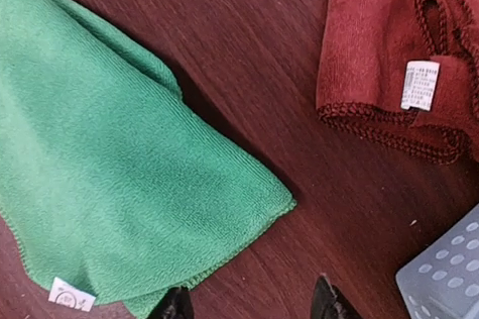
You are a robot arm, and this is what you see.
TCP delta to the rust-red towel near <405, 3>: right by 3.9 inches, then up by 3.0 inches, then forward by 5.8 inches
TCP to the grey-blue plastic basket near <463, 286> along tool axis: 1.2 inches
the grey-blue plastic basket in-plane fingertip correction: right by 4.4 inches, then down by 1.9 inches
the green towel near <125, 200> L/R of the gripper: left
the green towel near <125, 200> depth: 6.5 inches
